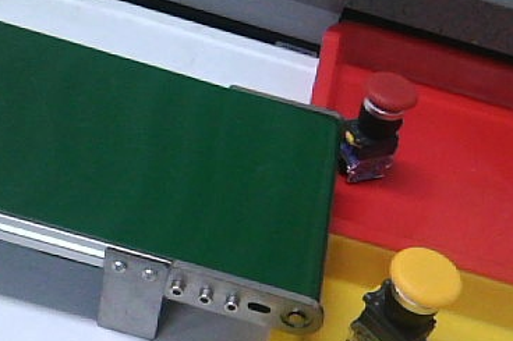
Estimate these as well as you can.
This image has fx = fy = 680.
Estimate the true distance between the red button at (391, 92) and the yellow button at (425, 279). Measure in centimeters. approx 15.8 cm
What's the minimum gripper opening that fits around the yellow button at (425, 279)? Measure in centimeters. 3.7 cm
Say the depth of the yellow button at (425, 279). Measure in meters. 0.354 m, roughly.
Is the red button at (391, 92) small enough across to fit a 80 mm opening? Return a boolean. True
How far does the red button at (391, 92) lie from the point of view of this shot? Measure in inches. The red button at (391, 92) sits about 18.1 in away.
